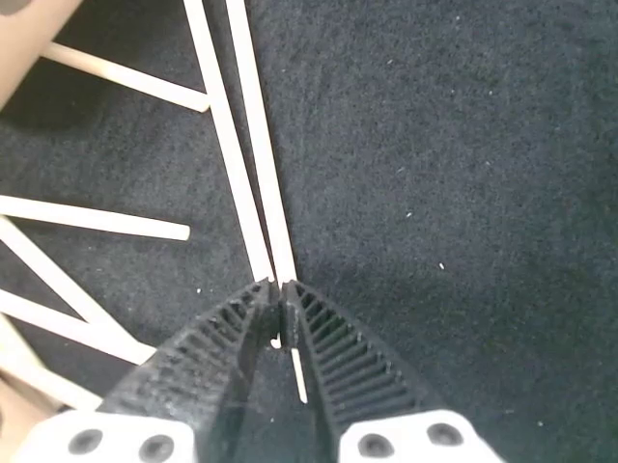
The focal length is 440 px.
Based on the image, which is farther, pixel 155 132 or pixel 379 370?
pixel 155 132

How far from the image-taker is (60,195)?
0.152m

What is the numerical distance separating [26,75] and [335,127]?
0.111 meters

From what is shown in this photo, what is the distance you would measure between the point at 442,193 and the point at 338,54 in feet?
0.189

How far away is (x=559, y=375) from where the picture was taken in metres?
0.138

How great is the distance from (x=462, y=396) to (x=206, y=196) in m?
0.106

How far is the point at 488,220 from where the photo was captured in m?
0.142

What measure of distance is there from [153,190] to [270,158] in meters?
0.042

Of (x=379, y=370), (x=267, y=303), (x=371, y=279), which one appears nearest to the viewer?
(x=379, y=370)

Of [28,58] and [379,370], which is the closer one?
[379,370]

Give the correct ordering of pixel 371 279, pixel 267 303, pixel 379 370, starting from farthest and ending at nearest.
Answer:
pixel 371 279 → pixel 267 303 → pixel 379 370

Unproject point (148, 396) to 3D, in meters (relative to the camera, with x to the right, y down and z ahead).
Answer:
(-0.030, 0.033, 0.086)

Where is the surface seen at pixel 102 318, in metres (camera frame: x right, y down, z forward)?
(-0.069, 0.032, 0.151)

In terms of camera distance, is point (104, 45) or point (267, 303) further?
point (104, 45)

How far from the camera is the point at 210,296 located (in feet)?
0.486

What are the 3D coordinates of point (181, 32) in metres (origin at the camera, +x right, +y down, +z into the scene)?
(-0.042, -0.066, 0.151)

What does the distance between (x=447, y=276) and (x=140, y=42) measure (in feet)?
0.428

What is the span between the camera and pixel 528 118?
0.142 meters

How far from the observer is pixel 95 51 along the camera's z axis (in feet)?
0.504

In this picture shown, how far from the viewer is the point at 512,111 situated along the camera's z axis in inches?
5.60

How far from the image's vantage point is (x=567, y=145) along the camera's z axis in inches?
5.52

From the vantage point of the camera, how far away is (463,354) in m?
0.140

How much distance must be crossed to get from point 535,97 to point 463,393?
97mm
